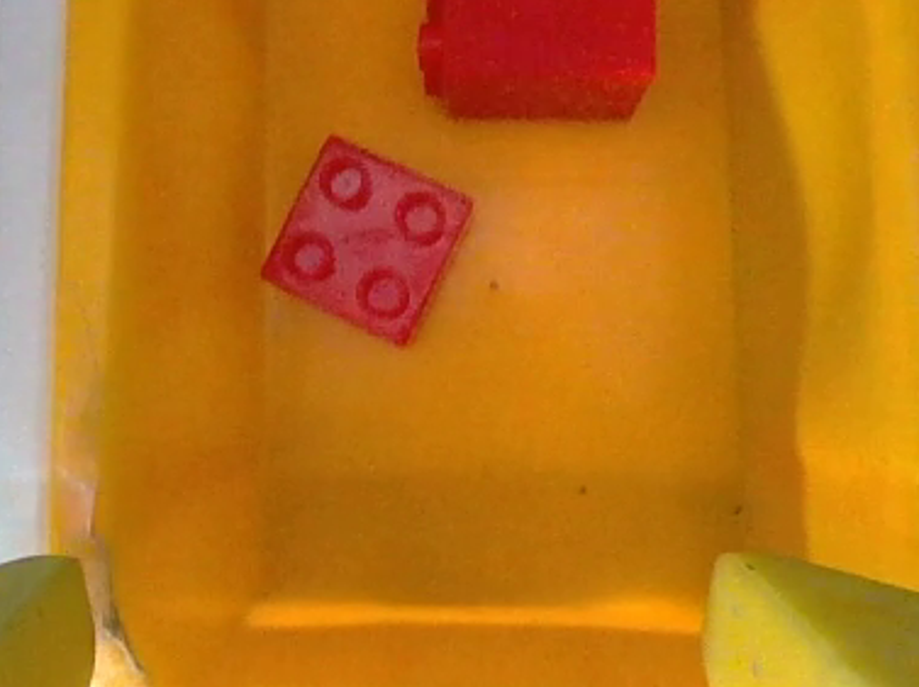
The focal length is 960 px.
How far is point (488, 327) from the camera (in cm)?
19.9
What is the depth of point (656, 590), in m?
0.189
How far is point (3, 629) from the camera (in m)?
0.075
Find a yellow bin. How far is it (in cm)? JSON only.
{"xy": [866, 142], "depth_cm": 12.9}
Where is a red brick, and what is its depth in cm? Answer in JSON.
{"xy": [542, 15], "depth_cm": 17.4}
